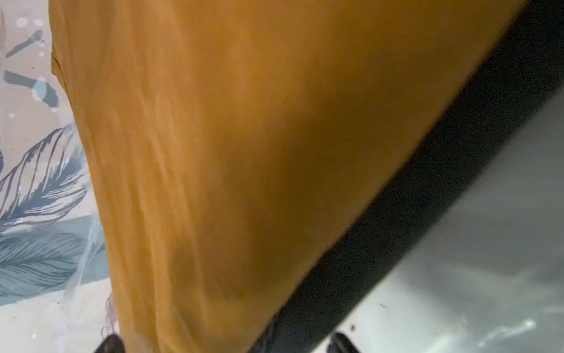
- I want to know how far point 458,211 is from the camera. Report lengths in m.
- Looks like 0.100 m.
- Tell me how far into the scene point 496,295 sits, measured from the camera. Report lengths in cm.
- 9.8 cm, roughly.
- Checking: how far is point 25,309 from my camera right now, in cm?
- Close to 41.2 cm.
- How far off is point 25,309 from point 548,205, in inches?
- They're about 20.9 in apart.
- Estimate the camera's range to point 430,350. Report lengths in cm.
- Roughly 11.9 cm from the viewpoint.
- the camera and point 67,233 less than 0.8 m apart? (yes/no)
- Yes
